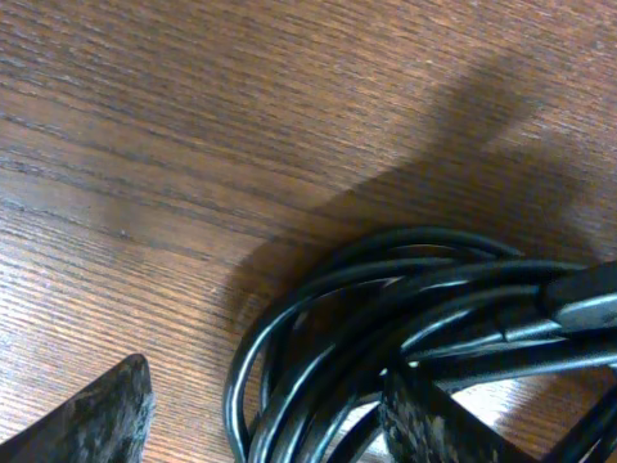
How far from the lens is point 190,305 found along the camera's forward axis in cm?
11.2

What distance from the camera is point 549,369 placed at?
0.092 metres

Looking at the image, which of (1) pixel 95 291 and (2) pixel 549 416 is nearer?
(1) pixel 95 291

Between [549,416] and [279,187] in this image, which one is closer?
[279,187]

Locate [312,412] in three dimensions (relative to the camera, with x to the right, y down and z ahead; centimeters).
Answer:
(0.1, 4.2, 9.7)

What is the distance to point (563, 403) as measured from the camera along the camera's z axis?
0.130 metres

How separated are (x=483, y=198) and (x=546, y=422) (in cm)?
7.4

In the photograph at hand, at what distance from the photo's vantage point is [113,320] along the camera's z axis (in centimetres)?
11.1

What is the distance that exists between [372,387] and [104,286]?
0.242ft

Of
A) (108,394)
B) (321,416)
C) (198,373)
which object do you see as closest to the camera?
(108,394)

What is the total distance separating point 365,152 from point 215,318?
6.0 centimetres

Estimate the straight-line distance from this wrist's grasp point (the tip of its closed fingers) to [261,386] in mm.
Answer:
19

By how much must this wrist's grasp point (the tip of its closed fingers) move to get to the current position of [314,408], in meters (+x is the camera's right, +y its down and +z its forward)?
(0.010, 0.007, 0.003)

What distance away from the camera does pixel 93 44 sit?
0.316ft

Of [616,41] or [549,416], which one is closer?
[616,41]

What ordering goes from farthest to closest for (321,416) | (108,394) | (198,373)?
(198,373), (321,416), (108,394)

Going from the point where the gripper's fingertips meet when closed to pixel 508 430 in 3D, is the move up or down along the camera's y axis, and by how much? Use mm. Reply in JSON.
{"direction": "down", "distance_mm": 26}

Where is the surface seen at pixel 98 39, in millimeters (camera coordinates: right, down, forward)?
(-51, -46, 96)

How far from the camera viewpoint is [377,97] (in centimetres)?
10.6

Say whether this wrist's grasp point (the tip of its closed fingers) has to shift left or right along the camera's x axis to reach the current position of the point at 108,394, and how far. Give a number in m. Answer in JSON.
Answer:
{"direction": "left", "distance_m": 0.027}

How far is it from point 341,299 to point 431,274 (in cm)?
2.6

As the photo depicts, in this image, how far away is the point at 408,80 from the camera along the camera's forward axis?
10.6 cm

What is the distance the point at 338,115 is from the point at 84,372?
3.93 inches

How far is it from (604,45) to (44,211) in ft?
0.484

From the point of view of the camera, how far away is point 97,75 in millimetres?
98

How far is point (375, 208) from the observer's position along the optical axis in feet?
0.366

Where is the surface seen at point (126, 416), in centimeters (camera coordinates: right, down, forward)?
(-3.4, 3.4, 7.5)
